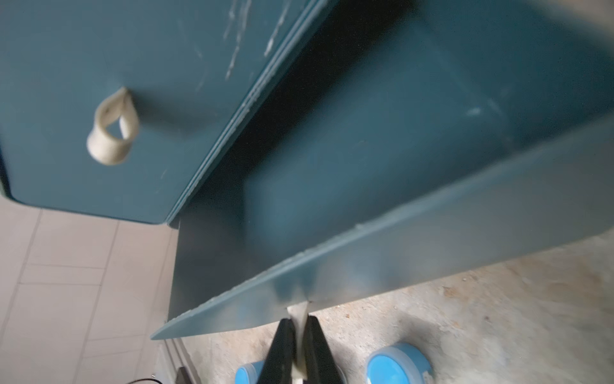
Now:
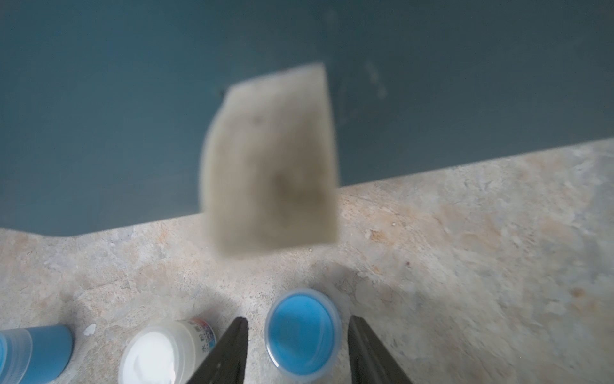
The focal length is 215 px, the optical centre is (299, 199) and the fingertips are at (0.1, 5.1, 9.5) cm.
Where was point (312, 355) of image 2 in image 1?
out of view
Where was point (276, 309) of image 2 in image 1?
[368, 365]
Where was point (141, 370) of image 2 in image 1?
out of view
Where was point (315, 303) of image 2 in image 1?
[393, 362]
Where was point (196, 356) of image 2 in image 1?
out of view
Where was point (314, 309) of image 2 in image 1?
[393, 367]
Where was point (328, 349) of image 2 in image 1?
out of view
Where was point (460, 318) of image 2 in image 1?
[561, 376]
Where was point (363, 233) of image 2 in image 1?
[436, 290]
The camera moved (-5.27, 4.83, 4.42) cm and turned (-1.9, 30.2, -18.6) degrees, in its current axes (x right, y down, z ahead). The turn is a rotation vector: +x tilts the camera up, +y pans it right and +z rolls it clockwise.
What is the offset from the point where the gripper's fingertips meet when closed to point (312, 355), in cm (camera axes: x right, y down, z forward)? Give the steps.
Same point in image 1: out of view, so can't triangulate
Depth by eye ≈ 8.6 cm
Right of the camera ≈ 0.5 cm
Down from the camera ≈ 5.8 cm
Offset = (right, down, depth) − fingertips = (0.5, 5.8, 8.6) − (0.1, 5.1, 9.5) = (0.4, 0.7, -0.9) cm
Between the fingers? yes
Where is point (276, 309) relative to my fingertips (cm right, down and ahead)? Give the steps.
Same point in image 1: (368, 365)
Lens distortion: small
With the camera's turn undone = (368, 365) rotated by (1.9, -30.2, 18.6) degrees = (197, 355)
Parallax in x = 197 − 276 = -79 px
Pixels from centre = 197 − 299 = -102 px
Depth = (focal length × move right − pixels from centre × move ahead) / parallax = (215 × (-5.27) − (-102) × 4.42) / (-79) = (-1133.05 − (-450.84)) / (-79) = -682.21 / (-79) = 8.6 cm
Right of the camera ≈ -0.9 cm
Down from the camera ≈ 4.1 cm
Offset = (right, down, depth) − fingertips = (-0.9, 4.1, 8.6) − (0.1, 5.1, 9.5) = (-1.0, -1.0, -0.9) cm
Between the fingers? maybe
